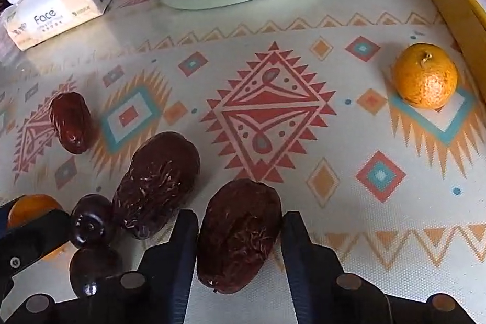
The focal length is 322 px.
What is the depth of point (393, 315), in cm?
6.4
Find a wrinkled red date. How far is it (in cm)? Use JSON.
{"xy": [238, 240], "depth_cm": 10.9}
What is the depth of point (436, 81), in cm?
12.5
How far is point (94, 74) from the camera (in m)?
0.25
